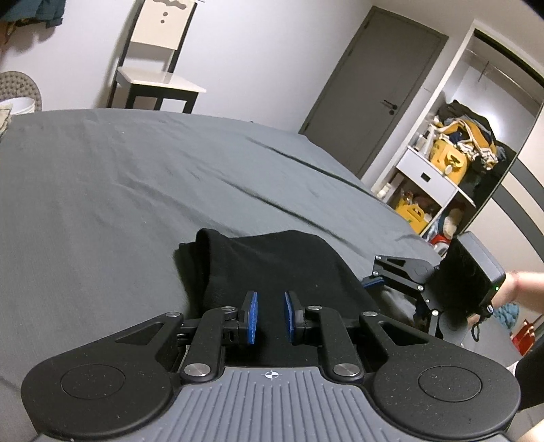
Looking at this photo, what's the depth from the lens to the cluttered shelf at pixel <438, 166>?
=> Roughly 59.2 in.
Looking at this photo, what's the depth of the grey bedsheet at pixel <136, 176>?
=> Roughly 10.5 in.
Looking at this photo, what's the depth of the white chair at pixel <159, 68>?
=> Roughly 46.6 in.
